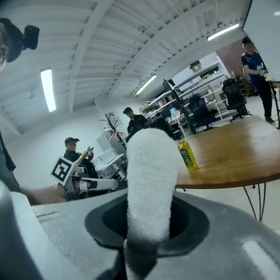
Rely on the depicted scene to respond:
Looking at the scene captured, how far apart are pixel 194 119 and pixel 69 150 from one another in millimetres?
3096

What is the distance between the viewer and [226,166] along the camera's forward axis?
0.259 meters

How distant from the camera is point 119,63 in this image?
2086 millimetres

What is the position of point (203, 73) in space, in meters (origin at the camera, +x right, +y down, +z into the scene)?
(2.242, -2.482, 2.394)

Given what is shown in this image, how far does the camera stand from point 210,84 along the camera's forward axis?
3.133 metres

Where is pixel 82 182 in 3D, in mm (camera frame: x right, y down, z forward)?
(-150, 107, 200)

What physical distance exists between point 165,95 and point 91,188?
3.984m

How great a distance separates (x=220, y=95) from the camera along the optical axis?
231.9 centimetres

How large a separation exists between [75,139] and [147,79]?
3.660 metres

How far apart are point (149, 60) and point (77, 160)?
135.35 inches

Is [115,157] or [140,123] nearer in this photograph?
[140,123]

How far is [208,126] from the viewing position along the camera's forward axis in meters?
1.998

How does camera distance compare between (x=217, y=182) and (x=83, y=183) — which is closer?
(x=83, y=183)

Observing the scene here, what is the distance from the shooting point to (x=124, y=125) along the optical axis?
11.309 feet

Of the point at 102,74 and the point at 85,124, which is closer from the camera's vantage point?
the point at 102,74

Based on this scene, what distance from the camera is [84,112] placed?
2863 mm

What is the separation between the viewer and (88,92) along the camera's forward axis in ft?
8.492
